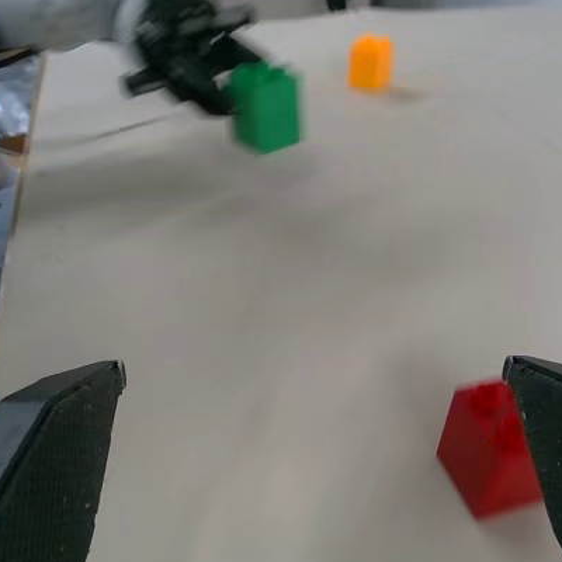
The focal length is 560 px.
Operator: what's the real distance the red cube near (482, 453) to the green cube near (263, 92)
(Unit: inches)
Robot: About 9.9 inches apart.
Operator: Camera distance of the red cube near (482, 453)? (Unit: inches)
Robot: Maybe 6.9 inches.
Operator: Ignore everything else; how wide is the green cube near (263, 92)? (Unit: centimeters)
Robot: Maybe 3.9 centimeters.
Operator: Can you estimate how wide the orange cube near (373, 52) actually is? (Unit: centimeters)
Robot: Best guess: 3.9 centimeters.
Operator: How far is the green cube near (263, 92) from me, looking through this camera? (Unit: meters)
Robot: Looks like 0.331 meters.
